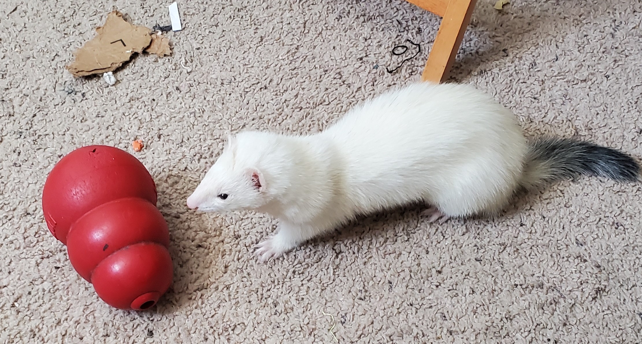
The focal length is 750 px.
(1) Depth check: which is nearer the camera, the torn cardboard piece at x=116, y=46 or the white ferret?
Solution: The white ferret
(2) How do the red kong toy and the surface at x=423, y=247 compare, which is closer to the camera?
Solution: The red kong toy
(3) Range to the surface at x=575, y=110?
Solution: 64.0 cm
(4) how far away is the surface at x=133, y=89 from the camera in this shot
Solution: 65.9 cm
(5) The surface at x=84, y=293 — depth?
Solution: 57.8 cm
